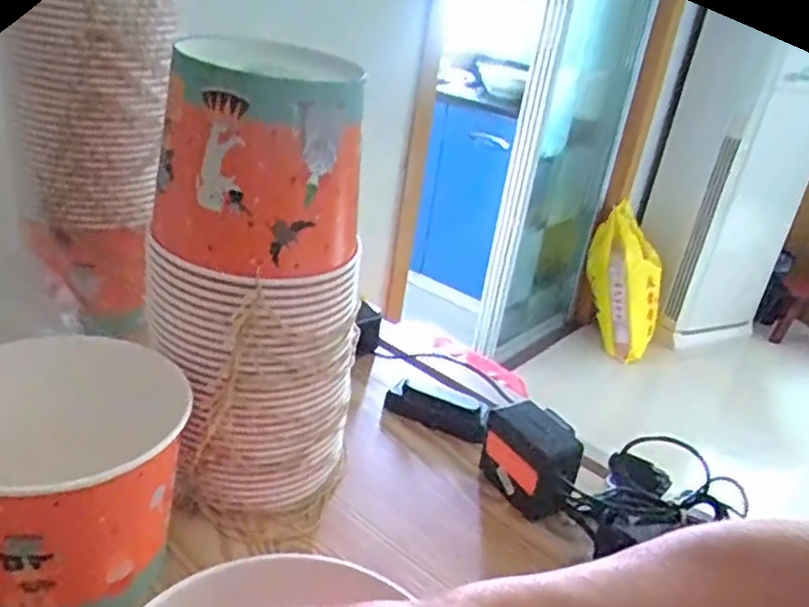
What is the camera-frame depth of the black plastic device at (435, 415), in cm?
71.6
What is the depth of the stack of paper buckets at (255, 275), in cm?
54.9
